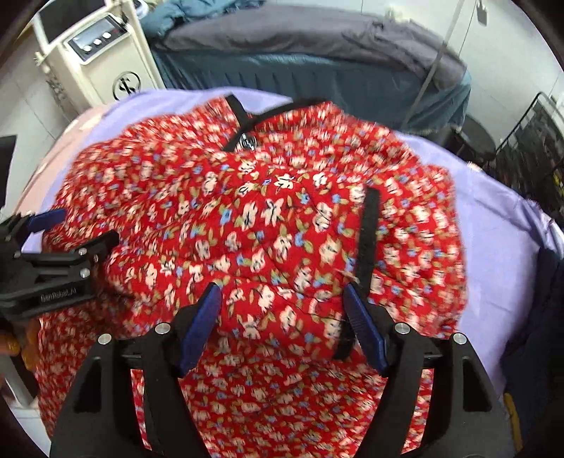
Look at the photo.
Quick one: the jacket at [268, 218] nearer the lens than the spot at pixel [248, 104]?
(A) Yes
(B) No
(A)
which of the black trim strip at [367, 229] and the spot at pixel [406, 263] does the camera see from farther away
(A) the black trim strip at [367, 229]
(B) the spot at pixel [406, 263]
(B)
What's the distance to the spot at pixel [258, 402] from the camera position?
(A) 1.4 centimetres
(B) 6.5 centimetres
(C) 13.6 centimetres
(D) 3.1 centimetres
(C)
Which of the spot at pixel [259, 263] and the spot at pixel [301, 129] is the camera farther from?
(A) the spot at pixel [301, 129]
(B) the spot at pixel [259, 263]
(A)
Tell me how far into the scene the spot at pixel [269, 195] sits, measured from the camera.
(A) 7.4 centimetres
(B) 12.6 centimetres
(B)
Estimate the distance between the camera and the spot at pixel [312, 182].
(A) 6.8 centimetres
(B) 13.0 centimetres
(C) 47.3 centimetres
(D) 24.8 centimetres
(B)
Checking: how far is the spot at pixel [248, 104] from the jacket at [268, 218]?
(A) 46.8 centimetres
(B) 84.9 centimetres
(C) 25.8 centimetres
(C)
